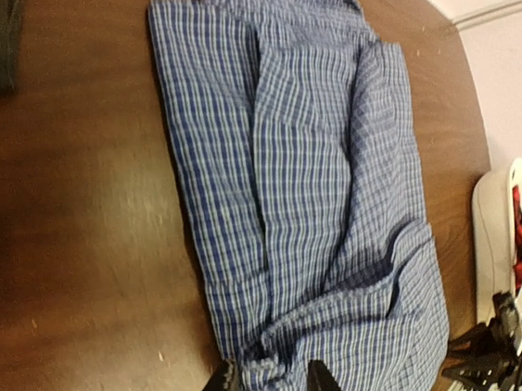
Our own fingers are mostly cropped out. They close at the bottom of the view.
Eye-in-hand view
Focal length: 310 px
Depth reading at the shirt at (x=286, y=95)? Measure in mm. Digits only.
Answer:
194
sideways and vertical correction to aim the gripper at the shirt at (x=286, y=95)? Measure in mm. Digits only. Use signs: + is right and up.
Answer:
9, 76
